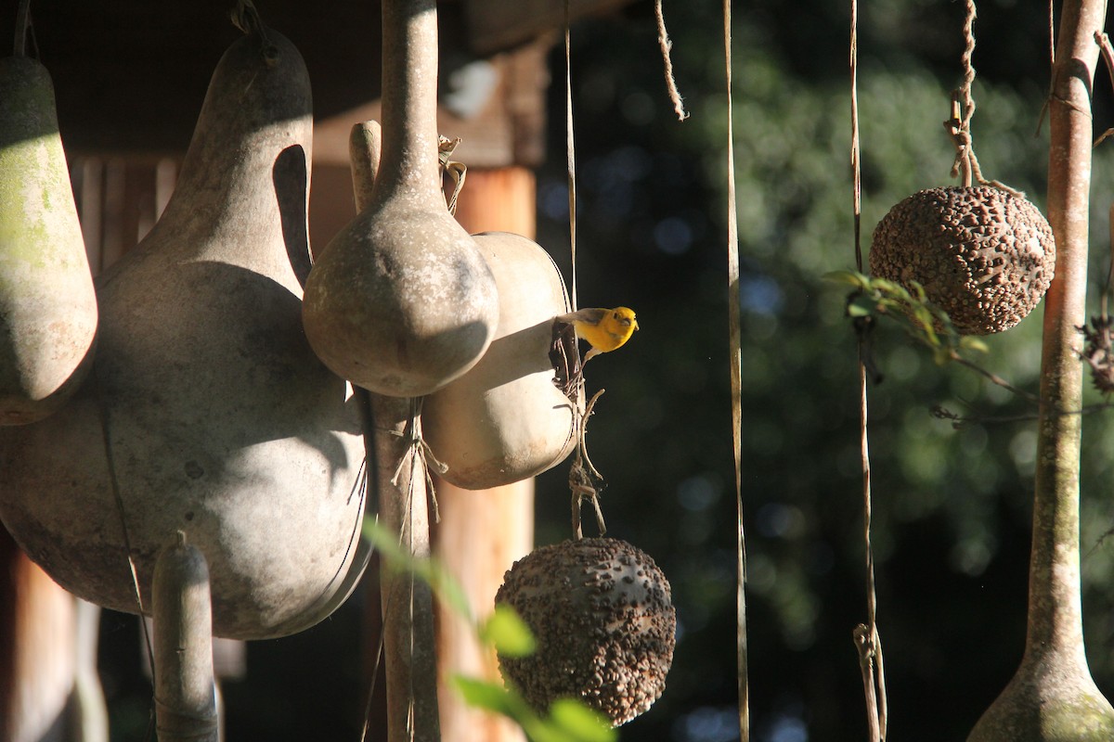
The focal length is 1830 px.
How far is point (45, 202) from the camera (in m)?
1.95
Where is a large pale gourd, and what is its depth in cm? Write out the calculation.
Position in the image: (507, 379)
Endpoints: (486, 486), (534, 244)
Span in pixels = √((534 − 486)² + (486 − 244)²) = 247 px
Actual span ≈ 29.0 cm
Depth = focal length × actual span / span in pixels = 1830 × 29.0 / 247 = 214.9 cm
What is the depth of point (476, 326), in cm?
193.4
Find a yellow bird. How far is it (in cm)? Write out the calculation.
Position in the image: (602, 327)
Endpoints: (557, 321), (637, 328)
Span in pixels = √((637 − 557)² + (328 − 321)²) = 80 px
Actual span ≈ 9.2 cm
Depth = focal length × actual span / span in pixels = 1830 × 9.2 / 80 = 210.4 cm
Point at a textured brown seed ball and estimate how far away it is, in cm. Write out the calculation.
Position in the image: (592, 625)
Endpoints: (552, 545), (635, 714)
Span in pixels = √((635 − 552)² + (714 − 545)²) = 188 px
Actual span ≈ 20.4 cm
Depth = focal length × actual span / span in pixels = 1830 × 20.4 / 188 = 198.6 cm
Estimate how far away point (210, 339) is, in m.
2.04
